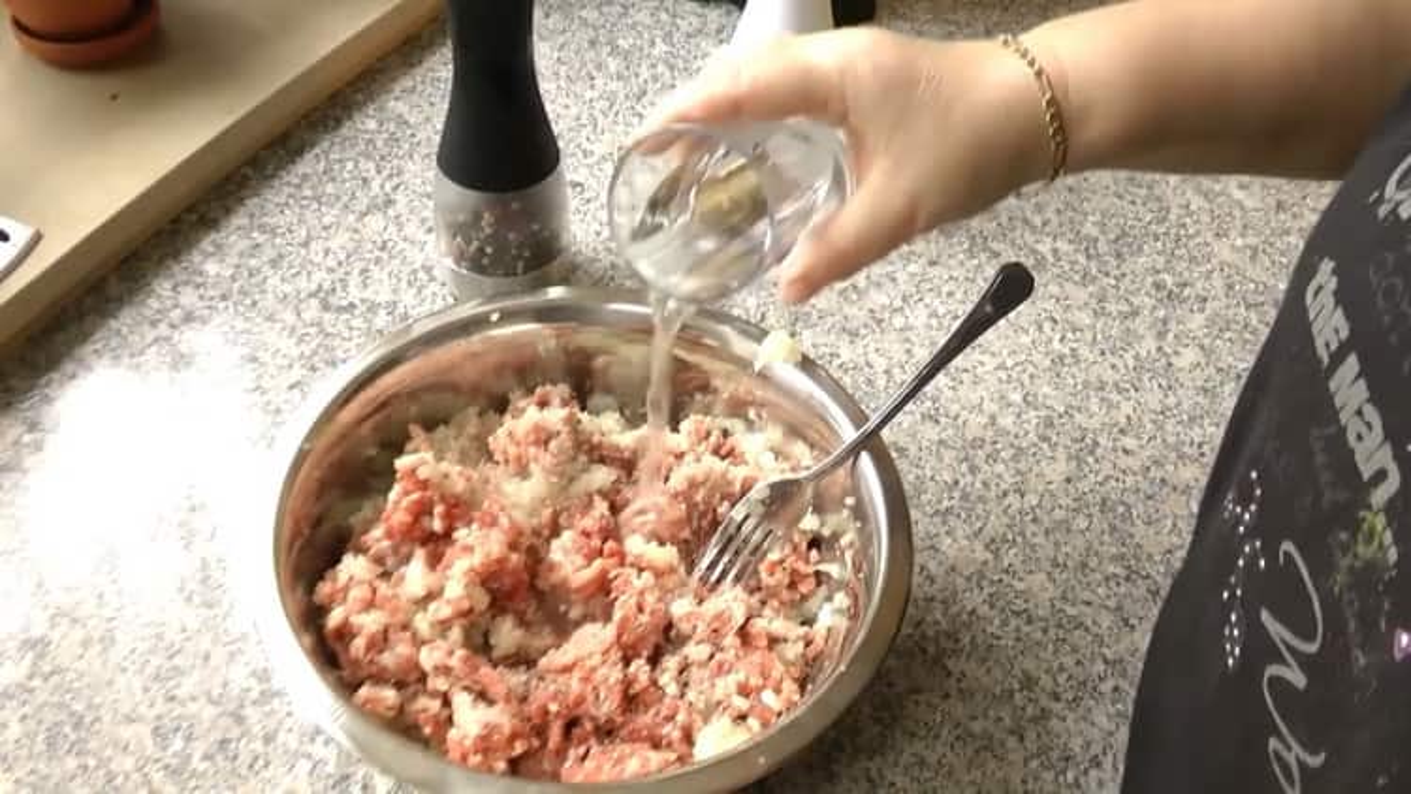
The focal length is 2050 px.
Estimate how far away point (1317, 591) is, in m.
0.628
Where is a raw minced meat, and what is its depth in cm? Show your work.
Location: (578, 593)
Edges: (315, 589), (849, 601)
Span in pixels = sqrt((849 - 315)**2 + (601 - 589)**2) = 534 px
Physical span ~ 20.4 cm
Distance = focal length * physical span / span in pixels = 2050 * 20.4 / 534 = 78.3 cm
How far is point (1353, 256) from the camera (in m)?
0.628
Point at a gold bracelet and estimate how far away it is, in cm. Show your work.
Location: (1048, 106)
Edges: (1016, 36), (1065, 168)
Span in pixels = sqrt((1065 - 1016)**2 + (168 - 36)**2) = 141 px
Physical span ~ 4.8 cm
Distance = focal length * physical span / span in pixels = 2050 * 4.8 / 141 = 69.8 cm
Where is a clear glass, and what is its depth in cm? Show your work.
Location: (723, 202)
Edges: (614, 239), (847, 157)
Span in pixels = sqrt((847 - 614)**2 + (239 - 157)**2) = 247 px
Physical span ~ 8.7 cm
Distance = focal length * physical span / span in pixels = 2050 * 8.7 / 247 = 72.2 cm
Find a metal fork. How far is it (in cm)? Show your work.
Location: (798, 488)
Edges: (700, 582), (1028, 273)
Span in pixels = sqrt((1028 - 700)**2 + (582 - 273)**2) = 451 px
Physical span ~ 17.6 cm
Distance = focal length * physical span / span in pixels = 2050 * 17.6 / 451 = 80.0 cm
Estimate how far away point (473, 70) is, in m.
0.822
